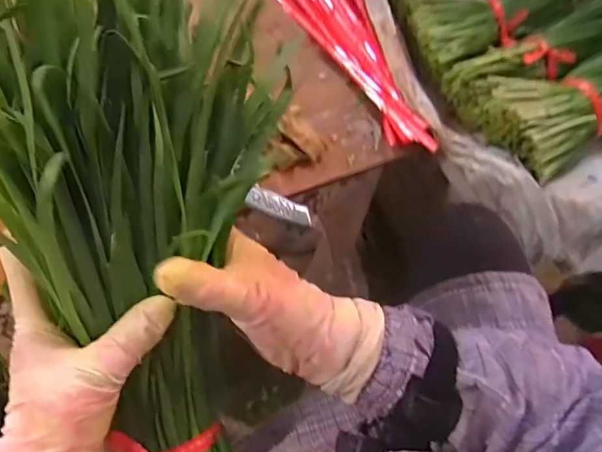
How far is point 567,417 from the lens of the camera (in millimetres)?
286

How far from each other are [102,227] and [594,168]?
1.819 ft

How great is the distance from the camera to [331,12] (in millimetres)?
675

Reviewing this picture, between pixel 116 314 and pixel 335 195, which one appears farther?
pixel 335 195

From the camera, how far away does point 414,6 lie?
651 millimetres

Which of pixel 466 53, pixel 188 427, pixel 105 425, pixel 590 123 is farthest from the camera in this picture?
pixel 466 53

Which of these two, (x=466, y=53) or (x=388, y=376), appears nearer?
(x=388, y=376)

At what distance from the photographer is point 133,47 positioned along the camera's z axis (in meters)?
0.266

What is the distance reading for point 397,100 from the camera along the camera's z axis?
0.617 meters

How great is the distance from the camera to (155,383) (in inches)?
10.88

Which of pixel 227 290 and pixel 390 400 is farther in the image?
pixel 390 400

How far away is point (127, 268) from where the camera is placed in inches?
10.75

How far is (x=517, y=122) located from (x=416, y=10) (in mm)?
203

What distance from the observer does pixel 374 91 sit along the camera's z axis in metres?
0.628

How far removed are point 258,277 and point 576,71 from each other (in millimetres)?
566

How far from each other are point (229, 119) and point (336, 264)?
0.376m

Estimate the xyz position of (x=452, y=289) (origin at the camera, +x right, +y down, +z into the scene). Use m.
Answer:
(0.145, 0.063, 0.477)

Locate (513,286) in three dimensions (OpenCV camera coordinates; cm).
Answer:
(19.7, 5.8, 46.6)

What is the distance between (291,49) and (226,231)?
0.439 meters

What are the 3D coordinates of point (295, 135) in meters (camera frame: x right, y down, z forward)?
(-0.010, -0.109, 0.588)

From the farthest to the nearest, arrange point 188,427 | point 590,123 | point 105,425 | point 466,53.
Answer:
point 466,53 → point 590,123 → point 188,427 → point 105,425

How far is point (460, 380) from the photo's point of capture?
0.973ft

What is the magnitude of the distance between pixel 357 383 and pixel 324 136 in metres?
0.387
